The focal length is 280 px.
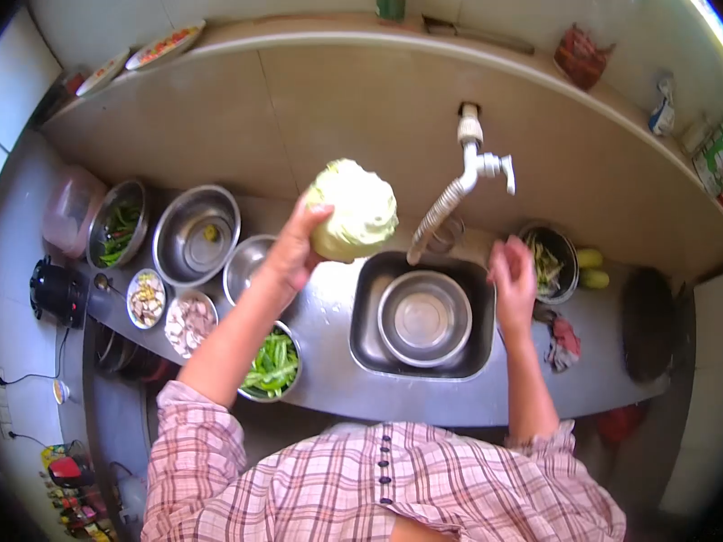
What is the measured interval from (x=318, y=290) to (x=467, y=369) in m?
0.504

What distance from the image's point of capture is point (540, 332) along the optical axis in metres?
0.650

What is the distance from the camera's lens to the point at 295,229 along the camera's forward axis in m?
0.313

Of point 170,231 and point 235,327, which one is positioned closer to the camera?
point 235,327

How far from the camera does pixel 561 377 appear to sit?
600mm

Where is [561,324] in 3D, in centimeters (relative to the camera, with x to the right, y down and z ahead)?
(56.4, 16.1, 62.9)

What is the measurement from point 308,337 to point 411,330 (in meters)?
0.328

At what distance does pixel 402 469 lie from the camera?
0.242 m

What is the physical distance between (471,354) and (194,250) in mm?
891

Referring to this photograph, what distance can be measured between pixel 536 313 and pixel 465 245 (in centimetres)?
29.1

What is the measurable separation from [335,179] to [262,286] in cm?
15.4

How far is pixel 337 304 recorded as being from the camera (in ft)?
2.188

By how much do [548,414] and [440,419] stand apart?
35.0 cm

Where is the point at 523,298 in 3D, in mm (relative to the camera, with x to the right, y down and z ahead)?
(229, 42, 345)

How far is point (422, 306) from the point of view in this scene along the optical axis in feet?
2.751

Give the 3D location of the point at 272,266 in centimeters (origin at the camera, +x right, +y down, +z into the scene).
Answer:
(-10.6, -0.5, 32.2)

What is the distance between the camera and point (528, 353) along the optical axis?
34.3 centimetres

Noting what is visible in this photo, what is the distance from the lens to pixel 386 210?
0.324 metres

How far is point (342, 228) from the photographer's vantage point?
312 mm
